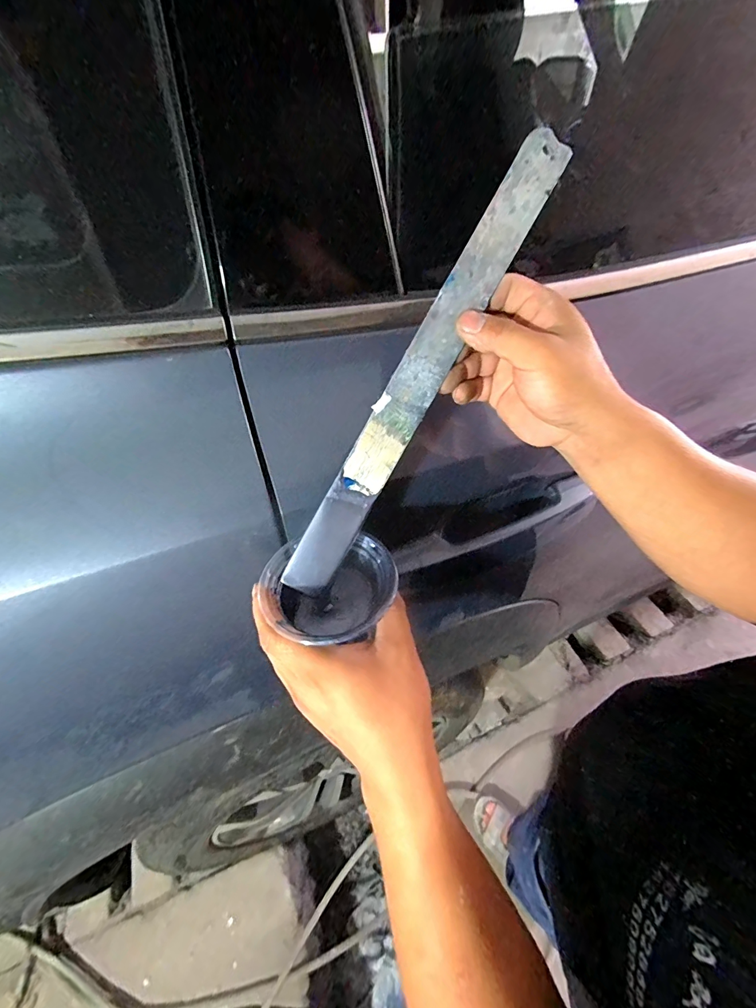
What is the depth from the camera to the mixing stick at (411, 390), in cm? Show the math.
Edges: (554, 137), (295, 593)
Actual span across the line of sight ~ 35.2 cm
Span in pixels = sqrt((554 - 295)**2 + (593 - 137)**2) = 524 px
Focal length ~ 390 px
Distance from the camera = focal length * actual span / span in pixels = 390 * 35.2 / 524 = 26.2 cm
